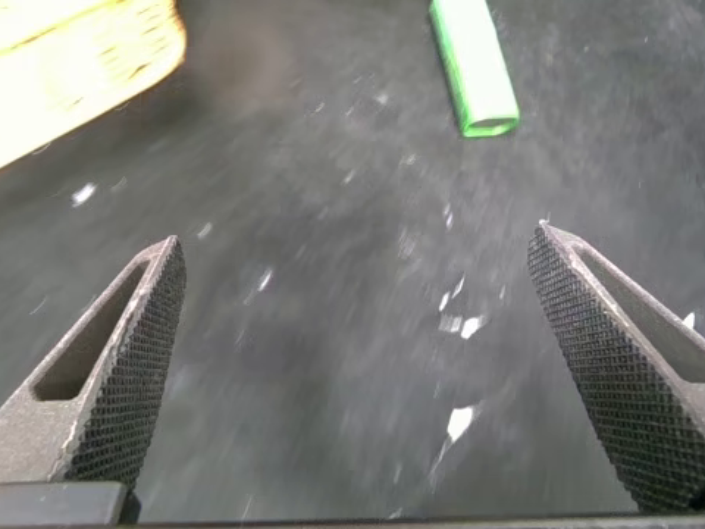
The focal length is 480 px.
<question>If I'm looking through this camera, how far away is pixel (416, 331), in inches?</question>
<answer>~8.9 in</answer>
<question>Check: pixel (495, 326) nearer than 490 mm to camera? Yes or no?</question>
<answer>yes</answer>
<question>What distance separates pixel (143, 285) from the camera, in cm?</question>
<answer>~10.0 cm</answer>
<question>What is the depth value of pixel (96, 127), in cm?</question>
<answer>~21.4 cm</answer>
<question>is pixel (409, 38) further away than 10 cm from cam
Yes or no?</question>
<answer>yes</answer>
